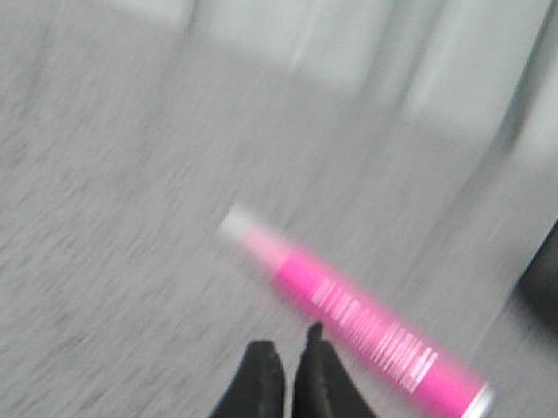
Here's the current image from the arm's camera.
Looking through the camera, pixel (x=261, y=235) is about 33 centimeters away.
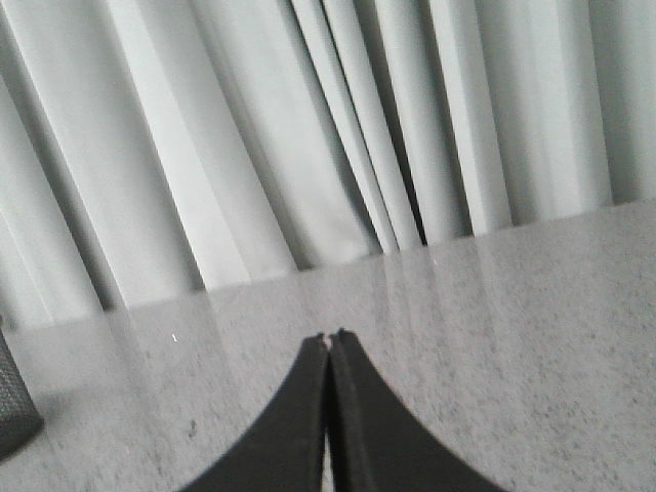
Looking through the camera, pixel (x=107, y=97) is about 65 centimeters away.
